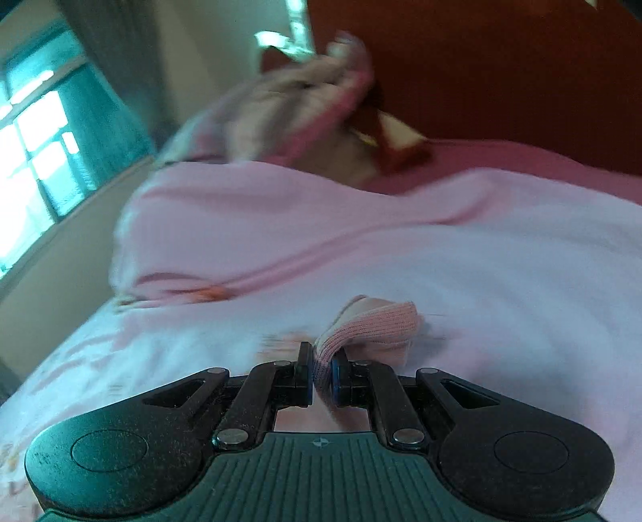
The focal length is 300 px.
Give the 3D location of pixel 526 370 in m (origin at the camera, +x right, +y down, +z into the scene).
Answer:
(0.110, 0.049, 0.126)

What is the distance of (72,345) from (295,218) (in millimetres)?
574

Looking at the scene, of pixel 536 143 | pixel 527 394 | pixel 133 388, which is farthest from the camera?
pixel 536 143

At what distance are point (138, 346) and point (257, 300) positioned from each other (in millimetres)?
175

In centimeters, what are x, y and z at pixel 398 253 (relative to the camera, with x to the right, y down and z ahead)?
(6.8, -2.2, 25.3)

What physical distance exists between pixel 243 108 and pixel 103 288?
4.590 feet

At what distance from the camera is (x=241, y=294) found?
317 millimetres

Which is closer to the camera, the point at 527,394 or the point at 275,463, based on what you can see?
the point at 275,463

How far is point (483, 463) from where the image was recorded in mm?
43

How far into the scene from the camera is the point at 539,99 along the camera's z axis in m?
0.265

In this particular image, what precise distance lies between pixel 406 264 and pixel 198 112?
59.61 inches

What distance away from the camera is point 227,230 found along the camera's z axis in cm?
34.5

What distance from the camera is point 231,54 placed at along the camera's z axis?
1.003 metres

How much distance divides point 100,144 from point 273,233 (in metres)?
1.514

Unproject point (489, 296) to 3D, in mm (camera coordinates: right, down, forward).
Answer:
(111, 11, 174)

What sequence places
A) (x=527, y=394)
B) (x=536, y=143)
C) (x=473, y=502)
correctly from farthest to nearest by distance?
(x=536, y=143) → (x=527, y=394) → (x=473, y=502)

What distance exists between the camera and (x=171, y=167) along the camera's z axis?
367 millimetres

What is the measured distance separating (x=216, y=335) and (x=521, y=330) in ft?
0.833

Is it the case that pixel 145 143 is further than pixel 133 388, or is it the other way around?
pixel 145 143

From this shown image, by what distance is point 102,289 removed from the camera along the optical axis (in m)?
1.263

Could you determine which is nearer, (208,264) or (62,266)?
(208,264)

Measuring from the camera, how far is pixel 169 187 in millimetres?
365

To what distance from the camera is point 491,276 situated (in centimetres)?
18.4
